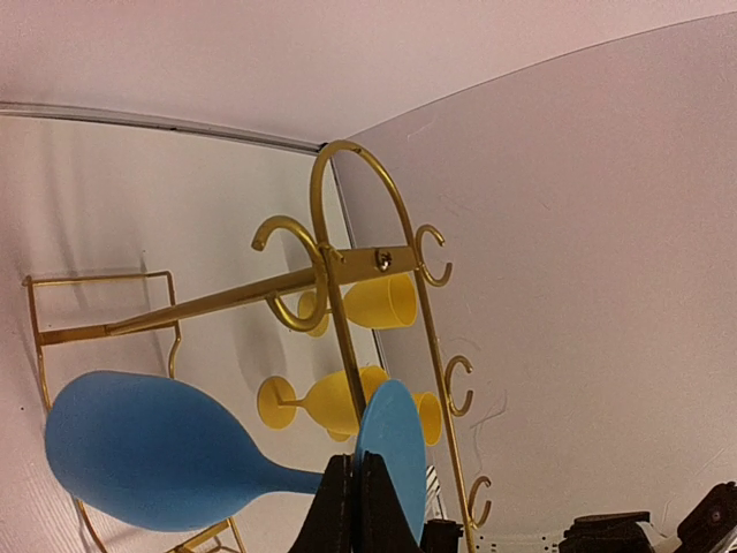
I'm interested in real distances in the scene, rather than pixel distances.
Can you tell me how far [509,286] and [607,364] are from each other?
0.781 feet

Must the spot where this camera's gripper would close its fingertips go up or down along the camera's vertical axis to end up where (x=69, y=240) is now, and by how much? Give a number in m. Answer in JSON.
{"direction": "up", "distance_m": 0.083}

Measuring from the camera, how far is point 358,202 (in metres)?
0.802

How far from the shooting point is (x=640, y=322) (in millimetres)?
554

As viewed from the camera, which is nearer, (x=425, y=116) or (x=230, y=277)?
(x=230, y=277)

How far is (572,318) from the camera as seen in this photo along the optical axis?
2.033 feet

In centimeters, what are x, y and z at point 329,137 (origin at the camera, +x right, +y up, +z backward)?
(-5.5, 26.6, -76.0)

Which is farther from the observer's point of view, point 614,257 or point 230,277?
point 614,257

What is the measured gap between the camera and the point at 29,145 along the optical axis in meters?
0.295

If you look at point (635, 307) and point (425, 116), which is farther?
point (425, 116)

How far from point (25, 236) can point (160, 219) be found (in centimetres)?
17.0

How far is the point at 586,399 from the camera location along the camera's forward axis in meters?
0.618

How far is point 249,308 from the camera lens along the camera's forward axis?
521 millimetres

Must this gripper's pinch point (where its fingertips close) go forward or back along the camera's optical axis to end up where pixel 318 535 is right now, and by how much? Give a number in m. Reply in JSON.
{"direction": "back", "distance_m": 0.034}

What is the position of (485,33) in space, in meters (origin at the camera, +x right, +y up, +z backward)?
(0.183, 0.337, -0.472)

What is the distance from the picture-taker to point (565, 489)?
64.8cm

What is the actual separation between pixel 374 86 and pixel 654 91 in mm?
485

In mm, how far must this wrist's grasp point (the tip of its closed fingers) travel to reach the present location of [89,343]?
355

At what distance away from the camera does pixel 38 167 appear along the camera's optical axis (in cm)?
30.4

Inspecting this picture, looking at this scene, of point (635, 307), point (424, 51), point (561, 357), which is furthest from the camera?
point (561, 357)

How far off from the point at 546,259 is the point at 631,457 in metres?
0.439

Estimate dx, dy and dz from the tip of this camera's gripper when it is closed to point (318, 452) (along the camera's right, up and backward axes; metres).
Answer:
(-0.060, -0.230, -0.468)

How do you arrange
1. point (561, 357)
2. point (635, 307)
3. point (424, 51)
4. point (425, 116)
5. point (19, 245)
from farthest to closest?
point (425, 116), point (561, 357), point (635, 307), point (424, 51), point (19, 245)

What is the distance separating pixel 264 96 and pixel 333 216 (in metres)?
0.286

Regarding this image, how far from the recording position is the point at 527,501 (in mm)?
693

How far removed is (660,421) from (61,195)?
971 millimetres

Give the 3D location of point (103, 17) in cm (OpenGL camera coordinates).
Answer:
(-23.0, 22.7, -25.1)
